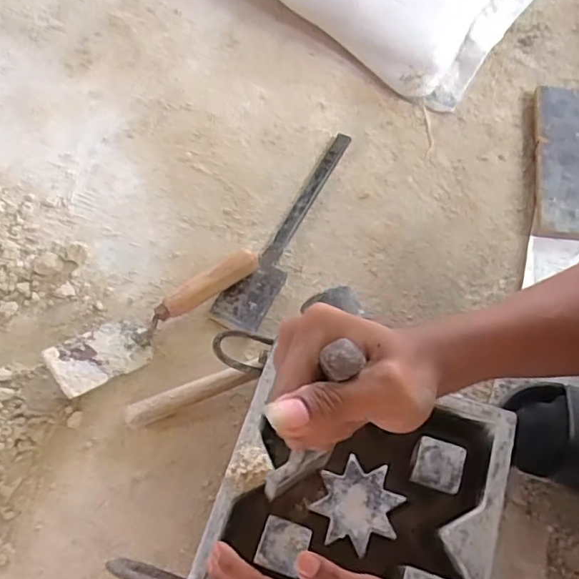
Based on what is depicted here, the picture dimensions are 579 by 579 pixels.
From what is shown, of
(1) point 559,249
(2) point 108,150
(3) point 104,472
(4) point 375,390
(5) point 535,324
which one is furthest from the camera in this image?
(2) point 108,150

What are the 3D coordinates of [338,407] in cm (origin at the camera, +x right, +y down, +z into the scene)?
(2.3, 5.5, 25.7)

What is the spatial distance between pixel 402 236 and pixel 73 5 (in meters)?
0.723

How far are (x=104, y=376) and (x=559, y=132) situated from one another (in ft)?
2.234

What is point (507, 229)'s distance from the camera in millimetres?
716

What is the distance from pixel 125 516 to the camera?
0.601 meters

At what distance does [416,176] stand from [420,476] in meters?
0.437

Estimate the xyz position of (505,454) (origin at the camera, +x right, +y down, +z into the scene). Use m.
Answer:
(0.185, 0.141, 0.470)

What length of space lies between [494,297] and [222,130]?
0.448 meters

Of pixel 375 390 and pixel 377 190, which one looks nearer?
pixel 375 390

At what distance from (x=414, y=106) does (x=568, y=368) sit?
58.0 cm

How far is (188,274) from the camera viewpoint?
2.355ft

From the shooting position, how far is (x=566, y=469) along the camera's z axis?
53.7 centimetres

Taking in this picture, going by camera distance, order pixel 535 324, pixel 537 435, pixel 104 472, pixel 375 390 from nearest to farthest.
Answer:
pixel 375 390 → pixel 535 324 → pixel 537 435 → pixel 104 472

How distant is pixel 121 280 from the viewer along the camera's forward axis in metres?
0.720

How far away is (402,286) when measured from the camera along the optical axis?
67.9cm

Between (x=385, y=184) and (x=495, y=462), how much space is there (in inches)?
16.12

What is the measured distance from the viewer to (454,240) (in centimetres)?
71.4

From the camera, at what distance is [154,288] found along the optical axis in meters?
0.714

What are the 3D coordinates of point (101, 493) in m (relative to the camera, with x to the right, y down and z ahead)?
(-0.208, 0.226, 0.612)

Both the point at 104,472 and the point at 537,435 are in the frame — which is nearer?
the point at 537,435

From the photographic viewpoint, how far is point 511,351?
0.323 meters

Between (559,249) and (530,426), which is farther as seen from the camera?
(559,249)
